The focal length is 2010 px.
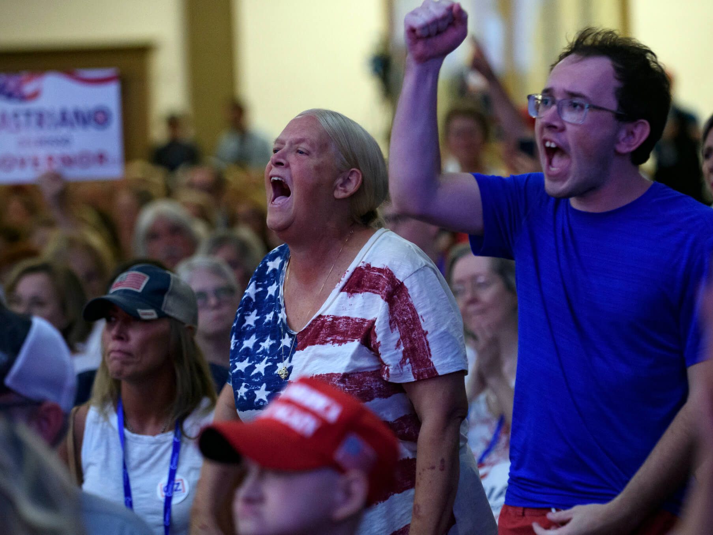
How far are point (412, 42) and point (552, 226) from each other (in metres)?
0.52

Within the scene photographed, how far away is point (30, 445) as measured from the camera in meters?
3.14

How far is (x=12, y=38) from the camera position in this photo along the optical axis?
27336 mm

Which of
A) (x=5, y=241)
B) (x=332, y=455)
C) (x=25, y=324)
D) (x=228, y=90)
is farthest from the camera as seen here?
(x=228, y=90)

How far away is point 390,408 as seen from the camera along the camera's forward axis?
4.69 meters

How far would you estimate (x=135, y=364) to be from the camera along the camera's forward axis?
238 inches

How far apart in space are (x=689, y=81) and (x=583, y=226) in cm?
1951

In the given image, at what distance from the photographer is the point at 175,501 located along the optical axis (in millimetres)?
5805

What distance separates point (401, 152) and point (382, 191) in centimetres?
76

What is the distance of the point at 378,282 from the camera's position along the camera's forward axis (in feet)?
15.6

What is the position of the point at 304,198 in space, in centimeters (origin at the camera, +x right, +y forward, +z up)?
(-13, 498, 17)

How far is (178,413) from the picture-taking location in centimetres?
607

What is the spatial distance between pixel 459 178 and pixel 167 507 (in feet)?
5.45

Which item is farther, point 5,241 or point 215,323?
point 5,241

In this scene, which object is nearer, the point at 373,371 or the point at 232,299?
the point at 373,371

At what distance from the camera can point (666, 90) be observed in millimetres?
4604

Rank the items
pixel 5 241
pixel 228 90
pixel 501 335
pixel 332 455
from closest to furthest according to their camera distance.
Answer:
1. pixel 332 455
2. pixel 501 335
3. pixel 5 241
4. pixel 228 90

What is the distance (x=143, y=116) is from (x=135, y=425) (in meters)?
21.5

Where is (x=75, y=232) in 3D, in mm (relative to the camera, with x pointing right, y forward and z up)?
(-1551, 11115, 194)

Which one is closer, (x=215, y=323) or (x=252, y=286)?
(x=252, y=286)

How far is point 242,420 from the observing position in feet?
16.5

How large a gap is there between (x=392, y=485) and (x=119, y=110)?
9.81 meters

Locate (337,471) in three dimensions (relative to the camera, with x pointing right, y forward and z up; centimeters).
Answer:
(-3, 320, -32)
